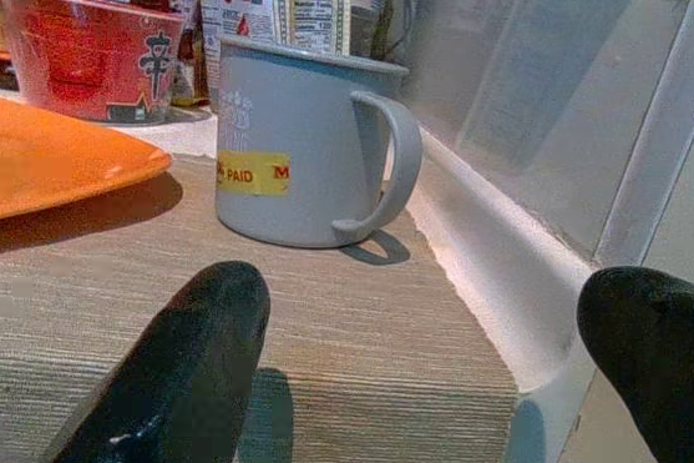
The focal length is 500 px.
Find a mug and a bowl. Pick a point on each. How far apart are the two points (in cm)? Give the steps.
Mug: at (307, 119), depth: about 19.9 cm
Bowl: at (90, 58), depth: about 35.7 cm
Difference across the image: about 20.3 cm
Depth difference = 35.7 - 19.9 = 15.8 cm
Total distance = sqrt(difference across the image^2 + depth difference^2) = sqrt(20.3^2 + 15.8^2) = 25.7 cm
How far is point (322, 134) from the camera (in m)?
0.20
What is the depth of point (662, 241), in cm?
14.4
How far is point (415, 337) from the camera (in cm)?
17.0
